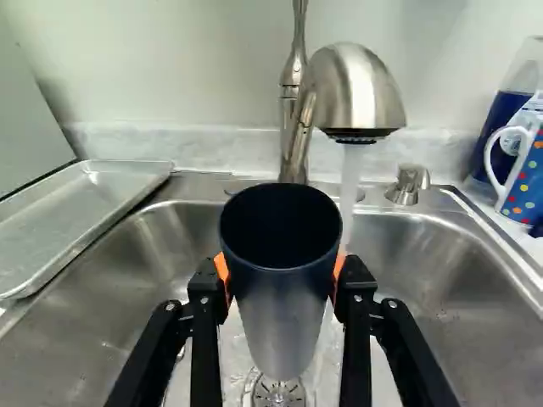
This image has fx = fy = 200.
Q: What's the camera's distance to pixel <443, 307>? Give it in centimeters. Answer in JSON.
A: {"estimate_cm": 33.1}
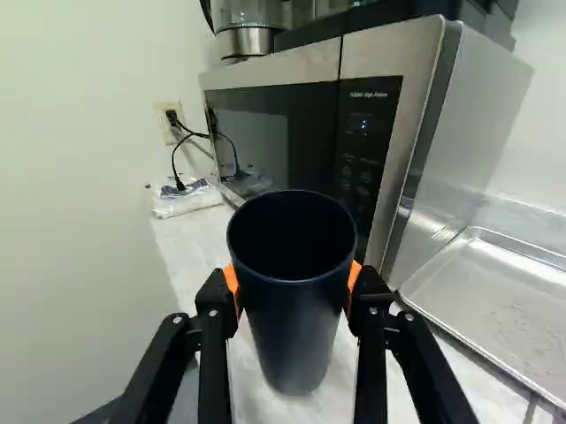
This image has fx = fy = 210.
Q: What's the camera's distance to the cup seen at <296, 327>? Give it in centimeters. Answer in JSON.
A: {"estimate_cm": 11.6}
